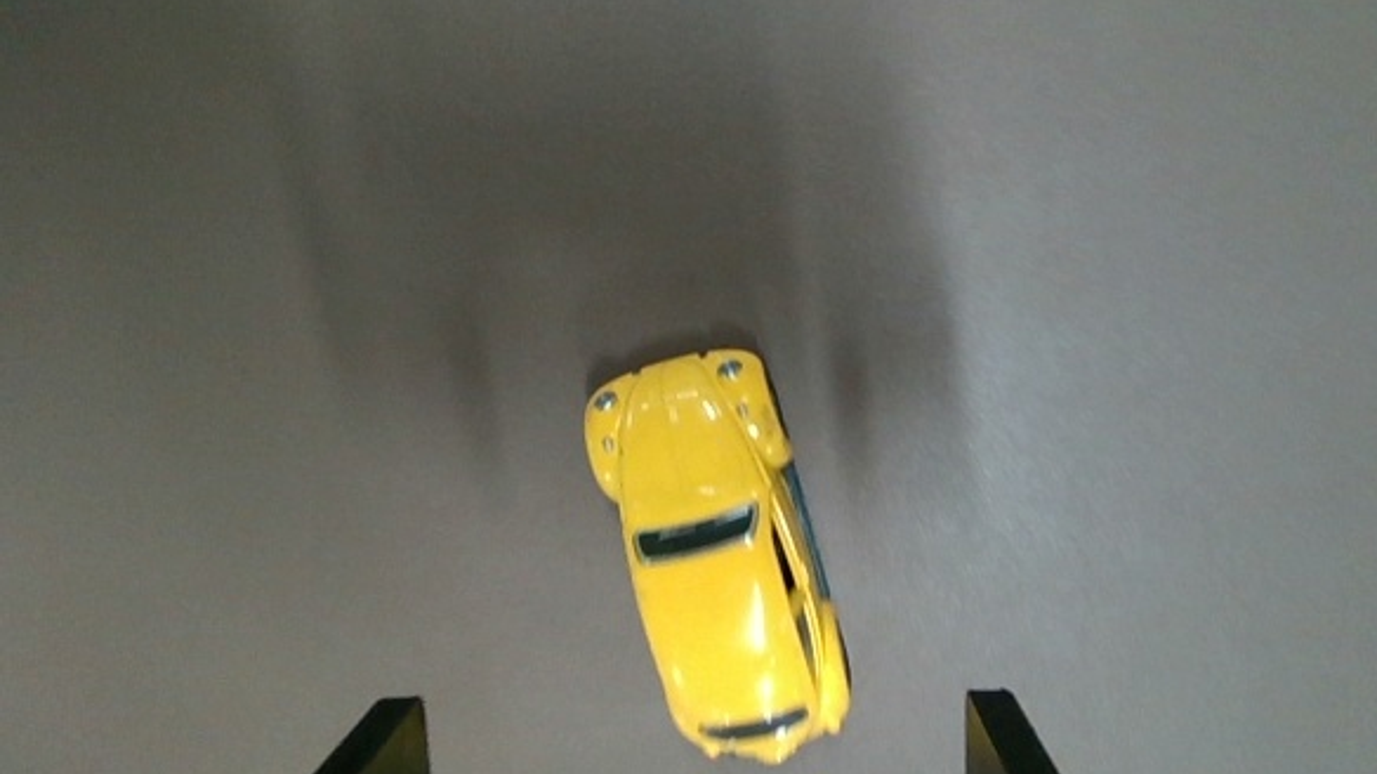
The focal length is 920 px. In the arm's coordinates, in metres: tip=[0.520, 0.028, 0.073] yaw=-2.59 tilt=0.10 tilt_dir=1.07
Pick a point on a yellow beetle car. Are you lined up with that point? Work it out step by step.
Yellow beetle car: at (720, 551)
Spot straight below the gripper: (721, 624)
Offset right in the image: about 0.000 m
Offset up in the image: about 0.017 m
Image right, in the arm's axes = (cos(yaw), sin(yaw)) = (cos(-2.59), sin(-2.59)) = (-0.852, -0.524)
Image up, in the arm's axes = (-sin(yaw), cos(yaw)) = (0.524, -0.852)
Move = offset right * image right + offset up * image up = 0.000 * (-0.852, -0.524) + 0.017 * (0.524, -0.852) = (0.009, -0.014) m
Goal = tip + move = (0.520, 0.028) + (0.009, -0.014) = (0.529, 0.014) m
Length of the move = sqrt(0.009^2 + (-0.014)^2) = 0.017 m
Lined up (within 0.02 m)? 0.017 < 0.02, so yes
